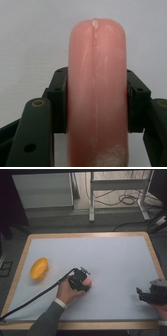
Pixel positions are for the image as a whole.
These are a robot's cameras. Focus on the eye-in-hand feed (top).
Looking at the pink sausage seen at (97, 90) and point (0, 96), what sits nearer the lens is the pink sausage seen at (97, 90).
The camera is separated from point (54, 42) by 12.7 cm.
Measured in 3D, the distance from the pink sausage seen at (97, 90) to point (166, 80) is 9.6 cm.
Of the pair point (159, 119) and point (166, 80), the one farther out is point (166, 80).
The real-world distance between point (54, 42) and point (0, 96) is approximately 6.2 cm.
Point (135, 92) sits 7.4 cm from the camera.
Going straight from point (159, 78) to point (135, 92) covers 7.1 cm.
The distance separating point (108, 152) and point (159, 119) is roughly 2.6 cm.
